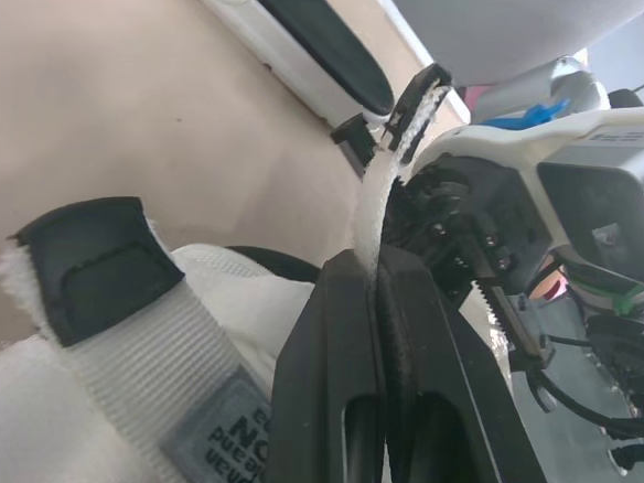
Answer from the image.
[request] Please estimate how far the white strap near [374, 207] lies from the spot at pixel [38, 267]. [m] No need to be exact.
[reply] 0.06 m
[request] The white strap near [374, 207] is how far from the camera? [m] No need to be exact.
[reply] 0.08 m
[request] camera to the spot at pixel [38, 267] distance pls
[m] No need to be exact.
[reply] 0.08 m
[request] How far from the camera would you say the spot at pixel [247, 164] is? [m] No need to be exact.
[reply] 0.19 m
